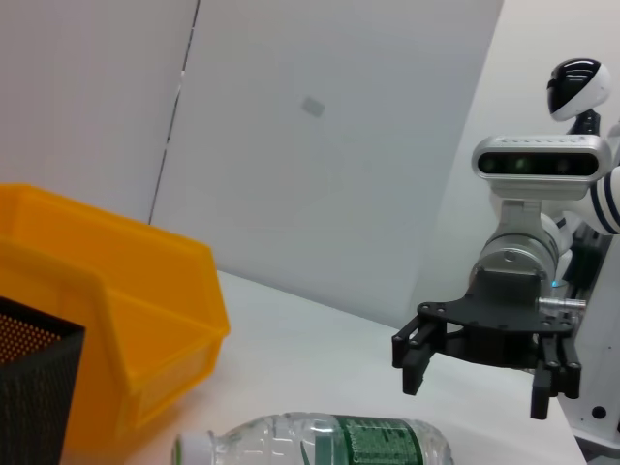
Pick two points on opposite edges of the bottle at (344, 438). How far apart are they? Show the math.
True size ≈ 17.3 cm
Edges: (177, 438), (444, 438)
Apparent size = 444 - 177 = 267 px
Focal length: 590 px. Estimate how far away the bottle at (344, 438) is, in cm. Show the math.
Depth = focal length * true size / apparent size = 590 * 17.3 / 267 = 38.2 cm
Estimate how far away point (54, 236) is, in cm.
49.1
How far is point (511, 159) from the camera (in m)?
0.426
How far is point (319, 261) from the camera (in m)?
0.841
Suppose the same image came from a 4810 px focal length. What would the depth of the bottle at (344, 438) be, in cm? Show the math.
Depth = focal length * true size / apparent size = 4810 * 17.3 / 267 = 311.7 cm
